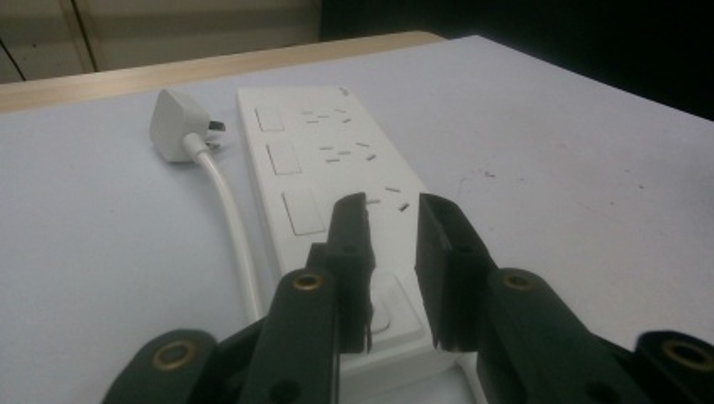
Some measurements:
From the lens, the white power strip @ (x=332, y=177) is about 19.4 centimeters away.
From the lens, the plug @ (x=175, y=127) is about 21.0 centimeters away.
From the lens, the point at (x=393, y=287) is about 14.4 centimeters away.
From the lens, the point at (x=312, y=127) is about 23.1 centimeters away.
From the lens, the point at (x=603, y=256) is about 21.2 centimeters away.
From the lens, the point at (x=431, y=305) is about 8.7 centimeters away.
